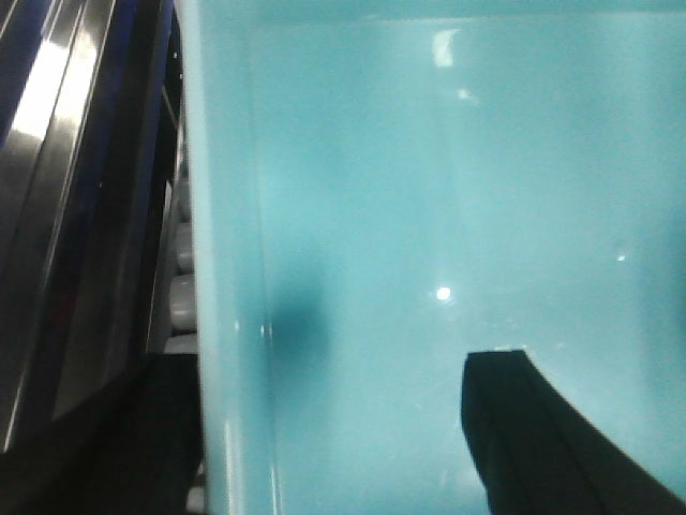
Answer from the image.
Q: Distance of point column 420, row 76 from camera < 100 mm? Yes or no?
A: No
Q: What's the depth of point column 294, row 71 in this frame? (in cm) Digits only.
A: 21.7
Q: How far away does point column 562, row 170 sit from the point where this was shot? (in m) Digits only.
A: 0.221
